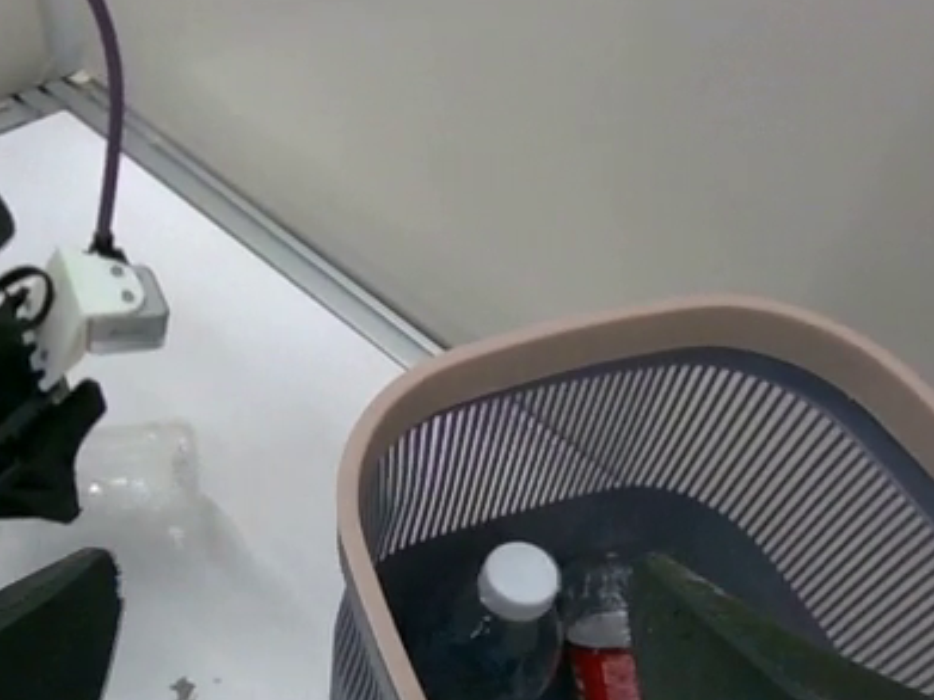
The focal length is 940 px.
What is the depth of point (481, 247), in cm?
71.4
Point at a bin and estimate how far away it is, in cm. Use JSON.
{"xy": [736, 436], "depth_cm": 42.8}
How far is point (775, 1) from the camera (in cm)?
47.6
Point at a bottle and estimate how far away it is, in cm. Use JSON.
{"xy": [488, 662], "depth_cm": 40.3}
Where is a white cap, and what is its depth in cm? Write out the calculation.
Position in the image: (519, 576)
Edges: (478, 581), (557, 581)
Size in the image = 557 - 478 = 79 px
Real size: about 3.3 cm
Distance = focal length * real size / size in the image = 940 * 3.3 / 79 = 39.3 cm
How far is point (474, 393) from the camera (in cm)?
36.6
